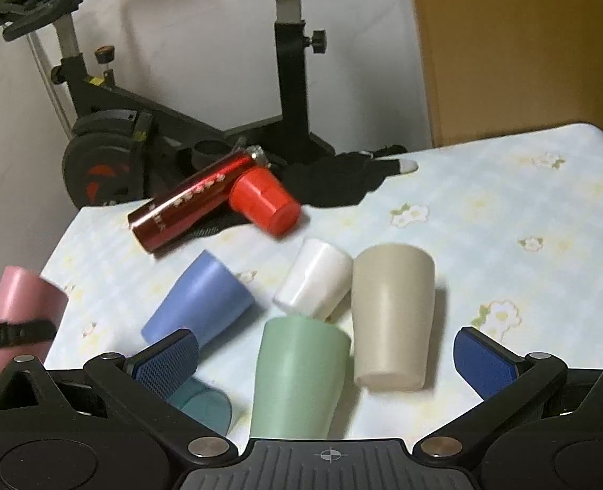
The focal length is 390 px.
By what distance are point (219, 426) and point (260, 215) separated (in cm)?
24.3

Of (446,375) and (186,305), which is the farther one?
(186,305)

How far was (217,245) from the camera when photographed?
50.5 cm

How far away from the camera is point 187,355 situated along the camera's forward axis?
11.9cm

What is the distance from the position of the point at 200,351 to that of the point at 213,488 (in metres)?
0.363

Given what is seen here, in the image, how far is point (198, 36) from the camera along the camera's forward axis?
0.945 m

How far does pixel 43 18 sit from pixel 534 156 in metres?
0.832

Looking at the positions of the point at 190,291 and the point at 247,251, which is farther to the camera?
the point at 247,251

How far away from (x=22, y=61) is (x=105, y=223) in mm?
769

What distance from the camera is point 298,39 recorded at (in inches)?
27.91

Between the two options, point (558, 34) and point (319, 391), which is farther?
point (558, 34)

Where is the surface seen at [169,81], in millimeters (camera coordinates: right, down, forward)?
(-392, -471, 1045)

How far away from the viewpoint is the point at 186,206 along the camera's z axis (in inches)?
19.76

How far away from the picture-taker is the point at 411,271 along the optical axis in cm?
30.9

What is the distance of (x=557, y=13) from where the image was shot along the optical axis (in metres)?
0.357

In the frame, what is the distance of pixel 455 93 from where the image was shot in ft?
1.531

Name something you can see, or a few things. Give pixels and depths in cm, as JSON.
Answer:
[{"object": "table", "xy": [583, 250], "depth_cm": 33.0}, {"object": "red metallic bottle", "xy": [196, 199], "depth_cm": 50.3}, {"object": "beige cup", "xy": [392, 313], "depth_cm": 29.6}, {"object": "black cloth", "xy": [344, 181], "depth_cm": 51.3}, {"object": "white cup", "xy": [315, 279], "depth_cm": 34.8}, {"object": "green cup", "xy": [299, 377], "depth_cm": 28.0}]

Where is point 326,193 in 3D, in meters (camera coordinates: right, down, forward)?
(0.032, -0.066, 0.508)
